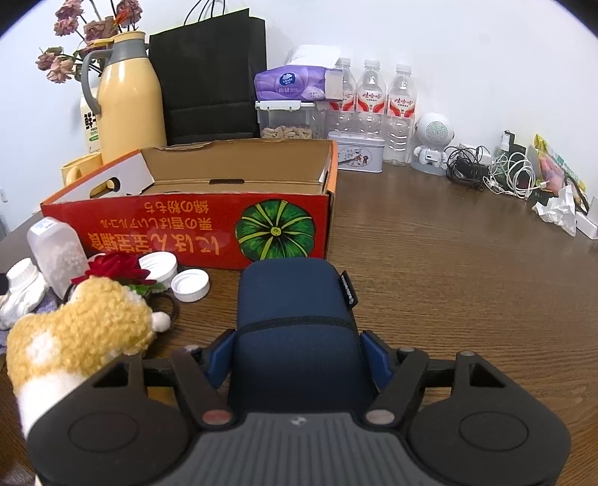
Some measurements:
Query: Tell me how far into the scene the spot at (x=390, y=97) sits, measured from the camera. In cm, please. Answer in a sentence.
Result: The depth at the spot at (x=390, y=97) is 46.1cm.
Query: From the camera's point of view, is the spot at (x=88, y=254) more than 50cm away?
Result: no
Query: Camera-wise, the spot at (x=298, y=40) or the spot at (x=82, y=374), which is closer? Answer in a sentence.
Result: Checking the spot at (x=298, y=40) against the spot at (x=82, y=374), the one with less depth is the spot at (x=82, y=374).
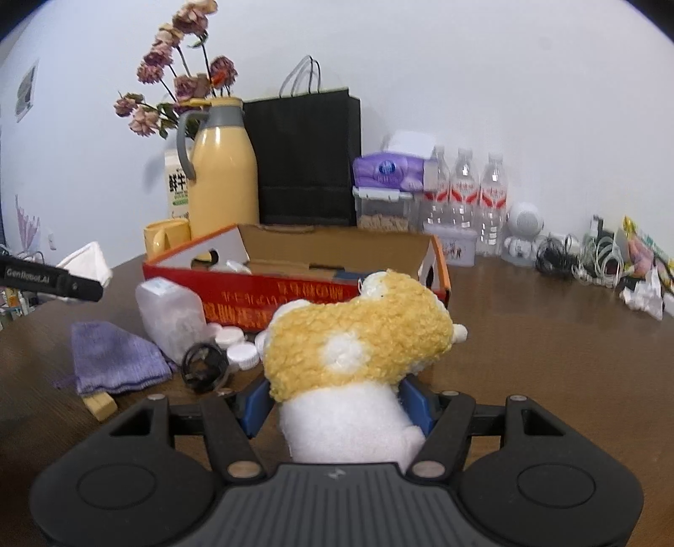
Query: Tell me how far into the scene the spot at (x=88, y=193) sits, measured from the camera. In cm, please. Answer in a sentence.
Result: The depth at the spot at (x=88, y=193) is 90.9cm.
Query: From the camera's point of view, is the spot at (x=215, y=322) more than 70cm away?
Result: no
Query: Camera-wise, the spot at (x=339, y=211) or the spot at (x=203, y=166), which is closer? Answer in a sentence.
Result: Checking the spot at (x=339, y=211) against the spot at (x=203, y=166), the one with less depth is the spot at (x=203, y=166).
